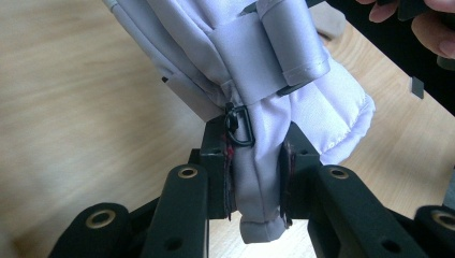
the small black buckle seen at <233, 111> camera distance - 8.4 centimetres.
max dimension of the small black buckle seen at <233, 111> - 1.6 centimetres.
